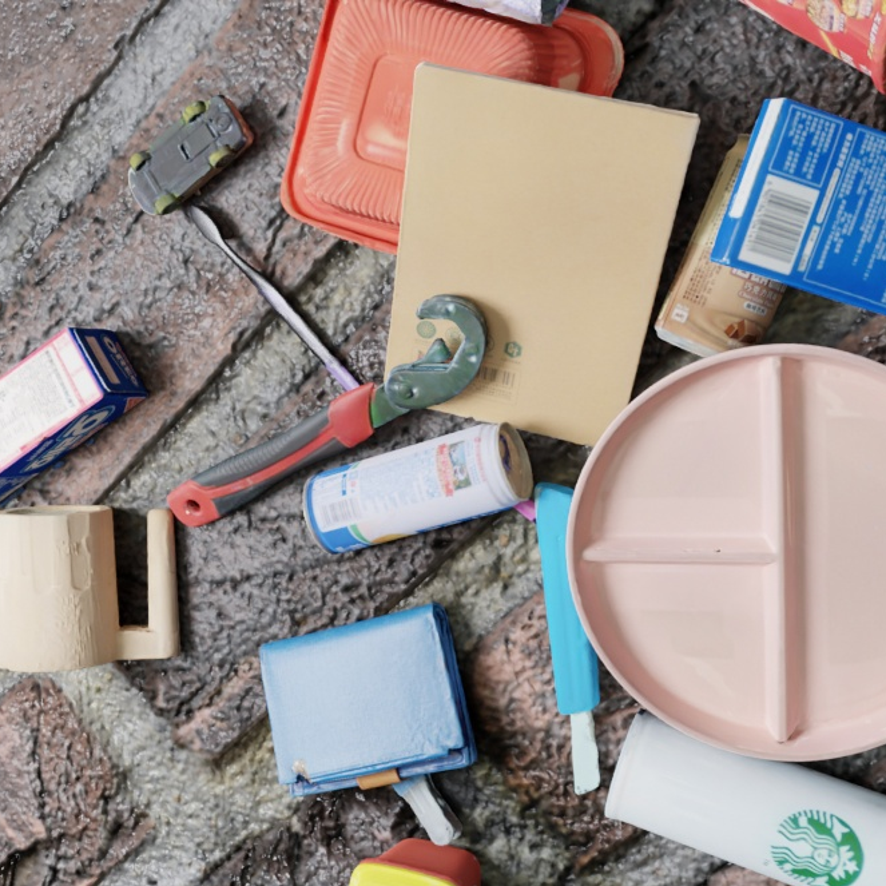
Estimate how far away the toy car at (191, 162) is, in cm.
79.2
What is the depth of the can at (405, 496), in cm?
74.9
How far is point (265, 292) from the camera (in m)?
0.788
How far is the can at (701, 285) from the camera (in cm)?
66.9
